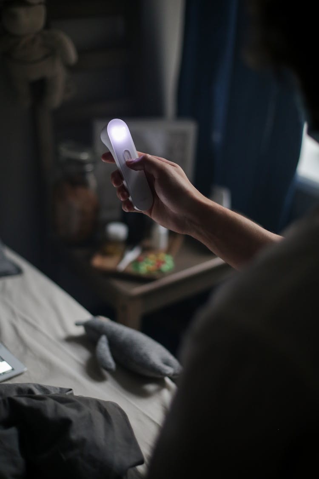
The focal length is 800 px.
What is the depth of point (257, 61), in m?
1.080
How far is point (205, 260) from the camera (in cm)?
206.2
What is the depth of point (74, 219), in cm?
203.5
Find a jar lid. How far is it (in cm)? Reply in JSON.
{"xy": [76, 152], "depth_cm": 202.3}
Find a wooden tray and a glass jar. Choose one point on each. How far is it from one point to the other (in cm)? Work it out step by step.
Wooden tray: at (129, 271), depth ≈ 196.6 cm
Glass jar: at (75, 194), depth ≈ 201.2 cm
Difference across the image ≈ 23.6 cm
Depth difference = 201.2 - 196.6 = 4.6 cm
Straight-line distance = √(difference across the image² + depth difference²) = √(23.6² + 4.6²) = 24.0 cm
